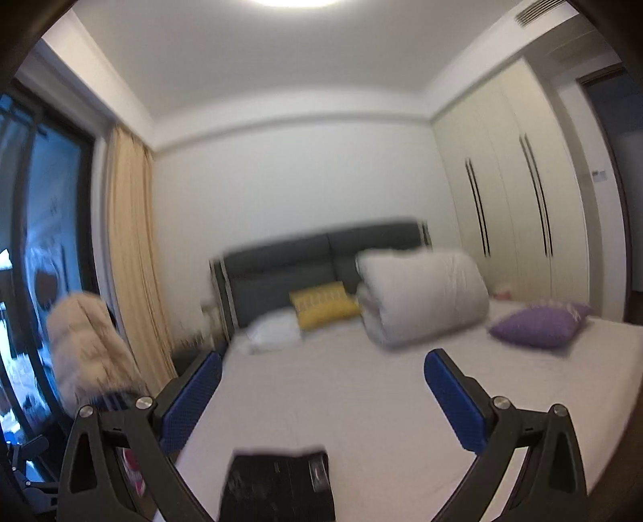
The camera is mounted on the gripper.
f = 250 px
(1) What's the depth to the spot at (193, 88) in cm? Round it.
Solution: 164 centimetres
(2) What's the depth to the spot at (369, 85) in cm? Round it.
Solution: 214 centimetres
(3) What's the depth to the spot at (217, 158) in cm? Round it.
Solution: 199 centimetres
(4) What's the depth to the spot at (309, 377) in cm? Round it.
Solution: 99 centimetres
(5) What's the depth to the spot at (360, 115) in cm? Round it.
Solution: 219 centimetres
